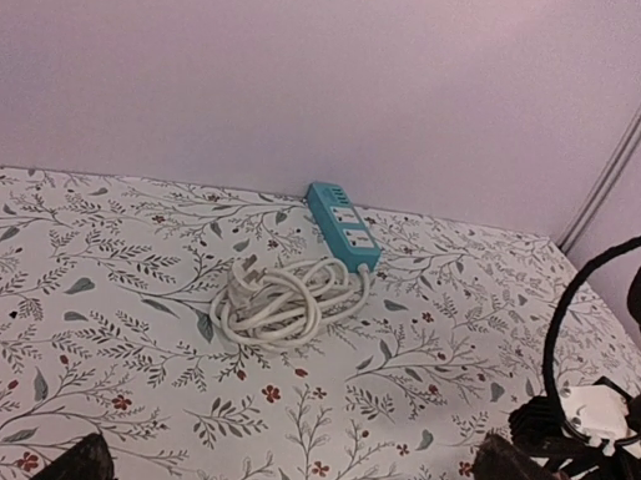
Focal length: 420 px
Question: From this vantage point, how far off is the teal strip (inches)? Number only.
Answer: 22.1

